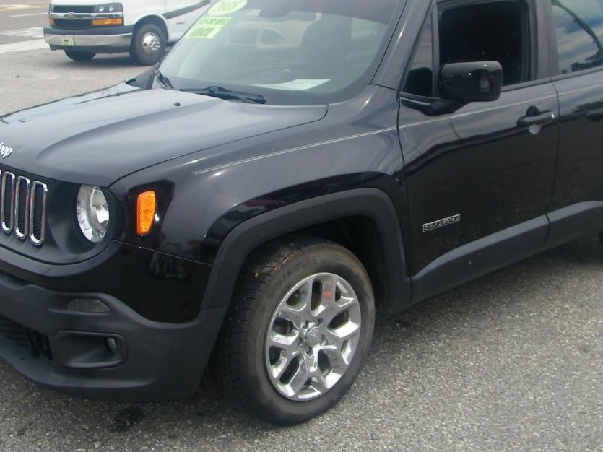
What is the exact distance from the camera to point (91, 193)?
11.1ft

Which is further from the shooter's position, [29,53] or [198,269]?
[29,53]

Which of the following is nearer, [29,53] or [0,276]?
[0,276]

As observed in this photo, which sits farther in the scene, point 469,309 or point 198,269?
point 469,309

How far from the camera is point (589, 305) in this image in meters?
5.01

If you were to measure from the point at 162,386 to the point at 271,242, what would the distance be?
0.66 meters

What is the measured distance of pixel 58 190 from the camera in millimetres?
3431

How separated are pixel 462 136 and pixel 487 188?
0.31 meters

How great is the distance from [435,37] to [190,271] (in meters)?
1.66

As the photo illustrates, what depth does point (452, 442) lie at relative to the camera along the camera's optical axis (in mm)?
3615

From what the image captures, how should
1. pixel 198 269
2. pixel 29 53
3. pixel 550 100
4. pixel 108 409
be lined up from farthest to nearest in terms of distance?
pixel 29 53 > pixel 550 100 > pixel 108 409 > pixel 198 269

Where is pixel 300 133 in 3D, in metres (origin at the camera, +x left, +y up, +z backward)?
(0.00, 0.36, -3.65)

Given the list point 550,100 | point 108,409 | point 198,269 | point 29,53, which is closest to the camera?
point 198,269

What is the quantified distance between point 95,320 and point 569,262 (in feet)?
11.2

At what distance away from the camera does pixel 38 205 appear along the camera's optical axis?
11.5ft

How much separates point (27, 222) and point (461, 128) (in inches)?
74.2

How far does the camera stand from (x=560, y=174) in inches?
187

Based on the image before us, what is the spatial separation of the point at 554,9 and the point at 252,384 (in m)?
2.59

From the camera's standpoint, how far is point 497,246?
4.43 m

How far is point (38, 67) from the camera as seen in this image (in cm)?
1668

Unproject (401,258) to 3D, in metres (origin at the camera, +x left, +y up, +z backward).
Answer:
(-0.42, -0.14, -3.94)

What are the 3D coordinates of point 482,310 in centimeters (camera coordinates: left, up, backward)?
(-96, -45, -496)

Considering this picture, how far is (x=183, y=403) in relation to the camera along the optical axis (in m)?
3.94
